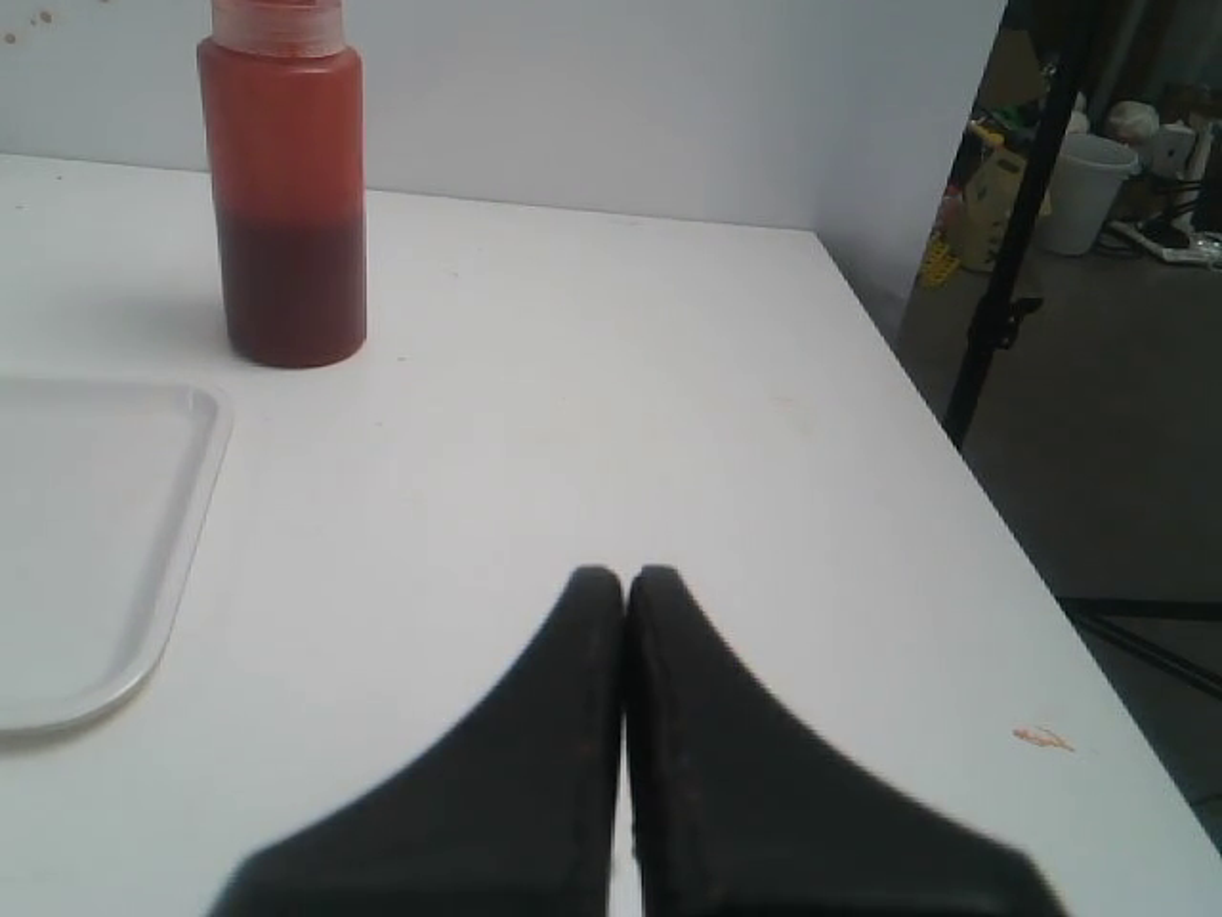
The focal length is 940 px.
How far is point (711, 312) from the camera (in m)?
0.596
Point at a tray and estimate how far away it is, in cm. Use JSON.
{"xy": [107, 463], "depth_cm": 39.6}
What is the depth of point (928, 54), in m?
0.646
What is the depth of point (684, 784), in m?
0.068
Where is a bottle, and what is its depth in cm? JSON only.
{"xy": [277, 65], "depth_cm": 40.3}
